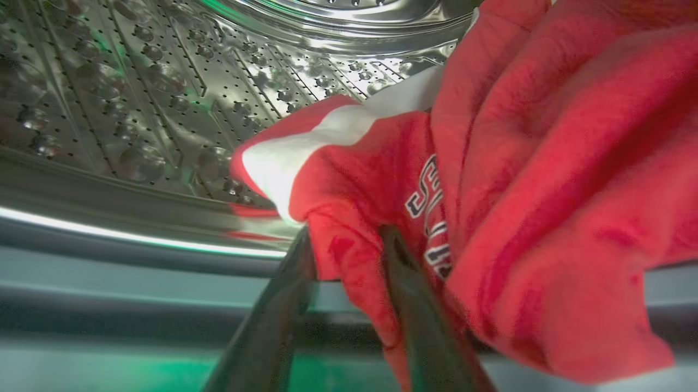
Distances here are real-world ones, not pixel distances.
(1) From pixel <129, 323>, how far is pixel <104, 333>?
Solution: 0.007 m
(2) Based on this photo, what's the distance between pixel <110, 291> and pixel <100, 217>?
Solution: 0.030 m
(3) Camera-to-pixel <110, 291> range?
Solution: 0.090 m
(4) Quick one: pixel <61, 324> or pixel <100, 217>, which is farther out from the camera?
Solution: pixel <100, 217>
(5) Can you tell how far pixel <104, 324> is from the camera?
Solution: 0.085 m
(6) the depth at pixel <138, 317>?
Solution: 0.090 m
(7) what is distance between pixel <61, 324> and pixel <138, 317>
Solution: 0.022 m
